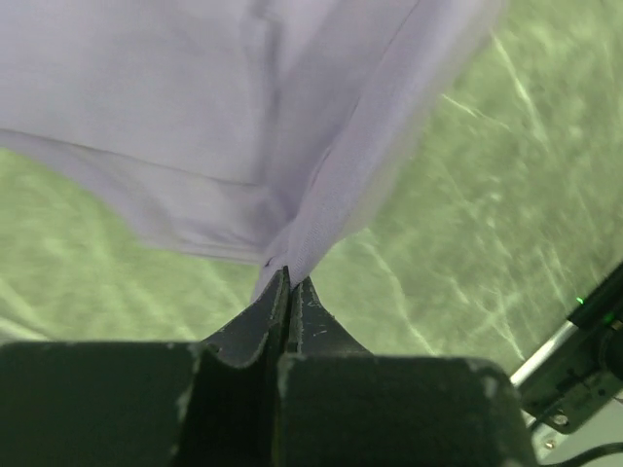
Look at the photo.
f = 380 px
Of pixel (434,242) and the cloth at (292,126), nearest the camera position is the cloth at (292,126).
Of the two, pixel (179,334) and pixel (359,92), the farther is pixel (179,334).
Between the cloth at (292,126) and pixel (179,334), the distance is 17.1 centimeters.
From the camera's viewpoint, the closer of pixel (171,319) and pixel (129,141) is pixel (129,141).
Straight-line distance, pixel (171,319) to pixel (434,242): 19.8 centimeters.
